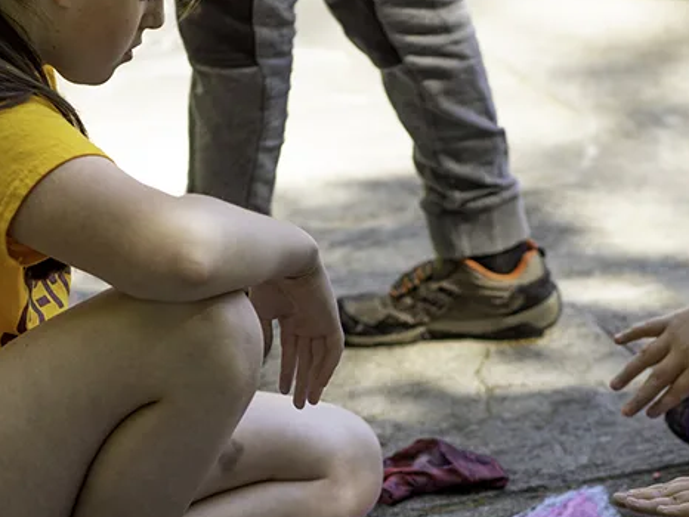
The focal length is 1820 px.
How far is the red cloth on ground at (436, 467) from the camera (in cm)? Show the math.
Edge pixels: (379, 496), (509, 476)
Real span ≈ 21.0 cm
Apparent span = sqrt((509 - 379)^2 + (496 - 476)^2) = 132 px
Depth = focal length * real span / apparent span = 1820 * 21.0 / 132 = 289.5 cm
